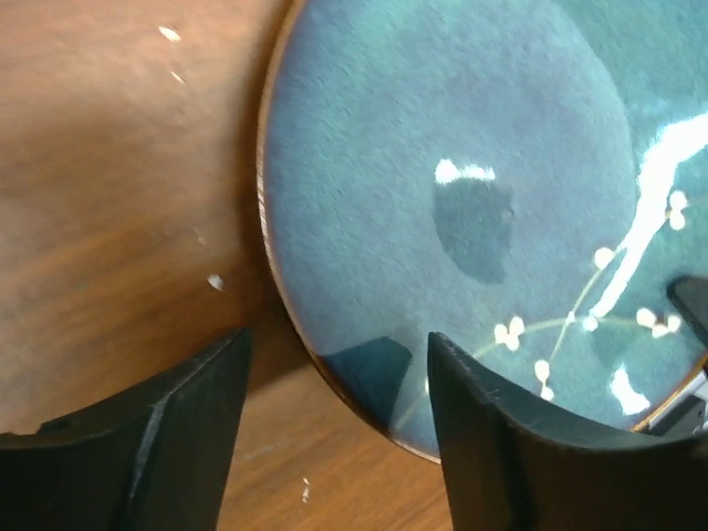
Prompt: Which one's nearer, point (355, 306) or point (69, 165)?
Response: Point (355, 306) and point (69, 165) differ in depth, and the closer of them is point (69, 165).

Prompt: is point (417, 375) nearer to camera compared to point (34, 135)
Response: no

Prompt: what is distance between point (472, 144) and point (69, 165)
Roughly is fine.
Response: A string stretched from point (472, 144) to point (69, 165) would measure 5 inches.

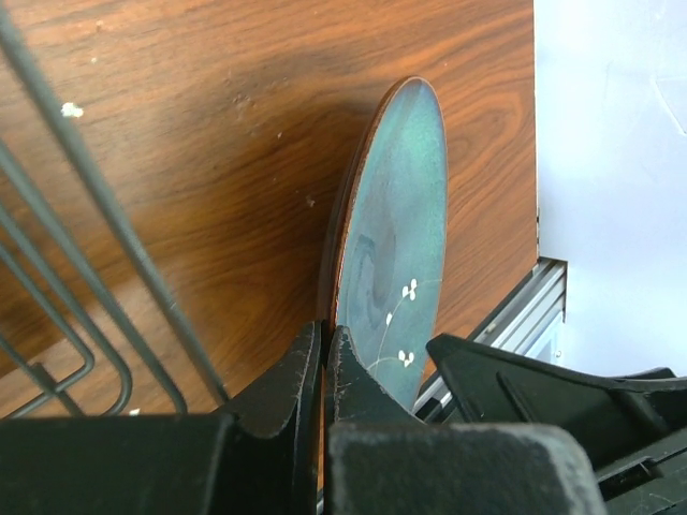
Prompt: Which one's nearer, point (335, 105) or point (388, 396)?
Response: Point (335, 105) and point (388, 396) differ in depth, and the closer of them is point (388, 396).

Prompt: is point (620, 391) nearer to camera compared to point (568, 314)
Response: yes

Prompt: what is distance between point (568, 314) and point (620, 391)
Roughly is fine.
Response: A string stretched from point (568, 314) to point (620, 391) would measure 18 inches.

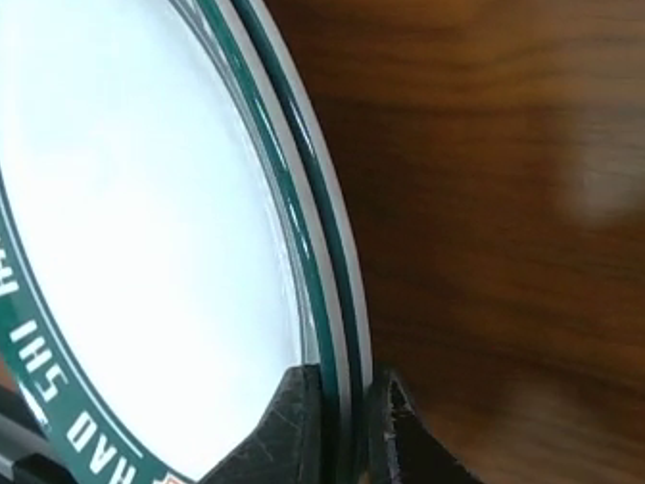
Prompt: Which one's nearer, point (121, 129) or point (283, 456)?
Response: Point (121, 129) and point (283, 456) differ in depth, and the closer of them is point (283, 456).

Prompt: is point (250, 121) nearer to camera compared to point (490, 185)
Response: yes

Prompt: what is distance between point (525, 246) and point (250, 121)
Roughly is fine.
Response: A string stretched from point (525, 246) to point (250, 121) would measure 3 inches.

